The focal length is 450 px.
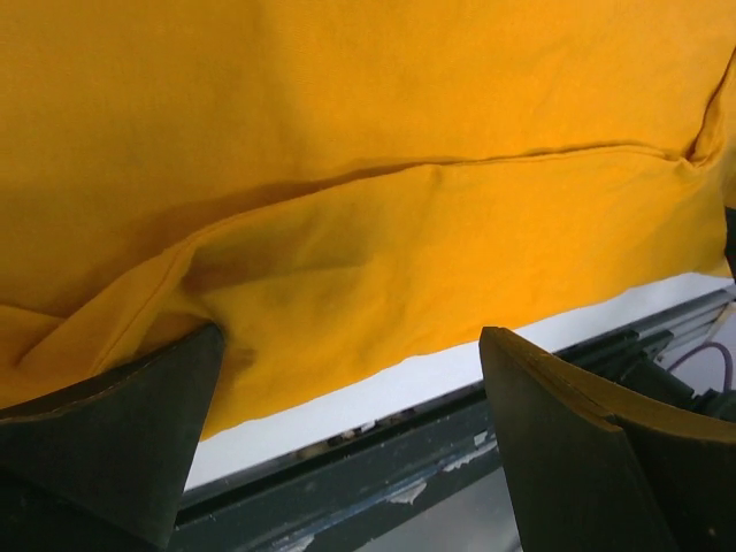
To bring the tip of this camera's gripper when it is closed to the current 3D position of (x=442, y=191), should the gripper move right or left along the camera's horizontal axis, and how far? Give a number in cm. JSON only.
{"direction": "right", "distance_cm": 3.4}

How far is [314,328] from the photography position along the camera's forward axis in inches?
6.68

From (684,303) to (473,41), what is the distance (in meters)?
0.507

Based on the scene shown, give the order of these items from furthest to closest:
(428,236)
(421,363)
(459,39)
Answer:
1. (421,363)
2. (428,236)
3. (459,39)

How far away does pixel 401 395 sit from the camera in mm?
250

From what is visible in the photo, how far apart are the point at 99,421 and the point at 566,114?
0.204 metres

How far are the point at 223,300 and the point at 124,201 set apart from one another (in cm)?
4.3

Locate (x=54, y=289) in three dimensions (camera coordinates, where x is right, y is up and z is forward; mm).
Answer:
(-82, -2, 115)

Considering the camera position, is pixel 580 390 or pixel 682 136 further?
pixel 682 136

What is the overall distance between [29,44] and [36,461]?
7.8cm

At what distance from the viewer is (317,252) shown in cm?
15.6

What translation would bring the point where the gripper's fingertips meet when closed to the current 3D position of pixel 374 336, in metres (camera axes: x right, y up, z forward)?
(0.008, -0.005, 0.045)

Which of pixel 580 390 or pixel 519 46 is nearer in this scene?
pixel 580 390

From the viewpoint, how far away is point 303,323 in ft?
0.544

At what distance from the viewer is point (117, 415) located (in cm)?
8.8

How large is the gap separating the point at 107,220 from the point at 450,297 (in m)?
0.147

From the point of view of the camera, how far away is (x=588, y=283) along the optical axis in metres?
0.289

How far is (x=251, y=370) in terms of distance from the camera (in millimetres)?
162

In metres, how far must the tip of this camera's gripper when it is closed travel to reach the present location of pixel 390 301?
0.045

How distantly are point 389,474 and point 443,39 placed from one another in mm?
260

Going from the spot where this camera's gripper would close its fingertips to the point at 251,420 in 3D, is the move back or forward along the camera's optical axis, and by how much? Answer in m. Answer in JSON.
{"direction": "forward", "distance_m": 0.026}

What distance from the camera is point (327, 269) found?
16.2cm

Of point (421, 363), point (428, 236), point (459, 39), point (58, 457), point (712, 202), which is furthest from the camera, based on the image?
point (712, 202)

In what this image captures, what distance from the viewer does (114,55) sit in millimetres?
95

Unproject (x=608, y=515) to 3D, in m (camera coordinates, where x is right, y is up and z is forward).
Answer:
(0.039, -0.038, 0.073)

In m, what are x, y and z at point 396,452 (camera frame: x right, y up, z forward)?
(0.016, -0.110, 0.289)

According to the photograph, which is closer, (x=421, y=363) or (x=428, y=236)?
(x=428, y=236)
